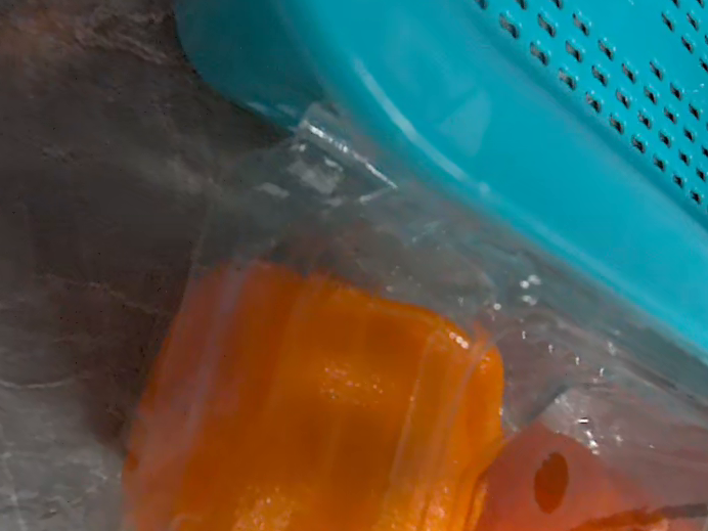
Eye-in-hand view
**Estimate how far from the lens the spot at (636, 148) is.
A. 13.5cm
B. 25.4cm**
B.

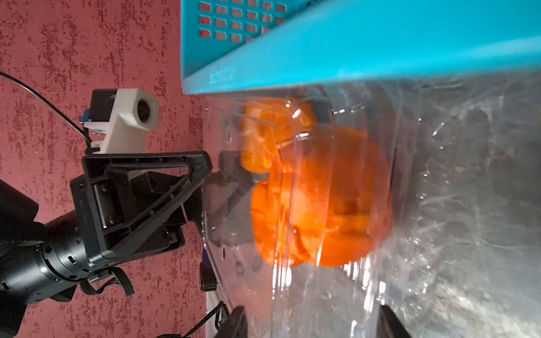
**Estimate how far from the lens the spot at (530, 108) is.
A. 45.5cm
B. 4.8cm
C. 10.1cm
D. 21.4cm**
C.

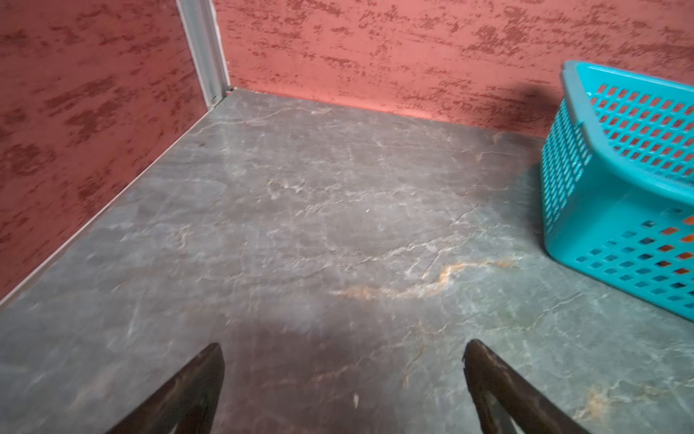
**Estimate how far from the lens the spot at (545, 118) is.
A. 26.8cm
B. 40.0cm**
B.

